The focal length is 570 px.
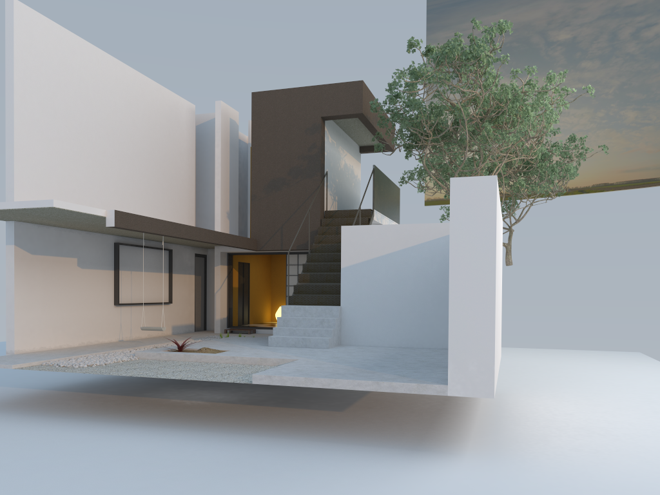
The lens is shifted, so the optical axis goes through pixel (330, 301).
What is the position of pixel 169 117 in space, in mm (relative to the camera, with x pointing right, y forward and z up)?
(-3794, 13480, 4351)

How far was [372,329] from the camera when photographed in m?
10.6

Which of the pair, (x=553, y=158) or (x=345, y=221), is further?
(x=553, y=158)

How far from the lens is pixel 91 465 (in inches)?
225

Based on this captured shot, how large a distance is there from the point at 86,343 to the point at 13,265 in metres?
2.19

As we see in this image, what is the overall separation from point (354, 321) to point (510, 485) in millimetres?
5728

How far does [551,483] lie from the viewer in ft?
17.3

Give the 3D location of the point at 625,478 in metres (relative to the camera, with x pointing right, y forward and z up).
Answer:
(2.82, 5.43, -1.69)

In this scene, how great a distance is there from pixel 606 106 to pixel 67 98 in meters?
18.6

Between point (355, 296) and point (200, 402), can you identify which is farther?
point (355, 296)

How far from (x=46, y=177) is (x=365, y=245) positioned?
226 inches

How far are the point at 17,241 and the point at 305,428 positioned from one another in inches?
231

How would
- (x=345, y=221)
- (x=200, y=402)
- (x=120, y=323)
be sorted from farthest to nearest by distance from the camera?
(x=345, y=221) → (x=120, y=323) → (x=200, y=402)

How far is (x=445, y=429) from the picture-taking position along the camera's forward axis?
7311 mm

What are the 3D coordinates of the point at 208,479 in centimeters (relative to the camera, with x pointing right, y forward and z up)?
(-114, 532, -166)

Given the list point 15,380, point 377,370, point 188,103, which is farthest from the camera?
point 188,103

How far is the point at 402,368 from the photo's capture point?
24.7 feet

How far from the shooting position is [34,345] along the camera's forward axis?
9732 millimetres

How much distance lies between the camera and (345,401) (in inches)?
360

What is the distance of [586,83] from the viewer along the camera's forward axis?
838 inches

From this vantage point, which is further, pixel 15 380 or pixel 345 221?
pixel 345 221

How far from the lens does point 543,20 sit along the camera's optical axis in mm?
22187

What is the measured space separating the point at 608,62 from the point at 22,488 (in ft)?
75.1
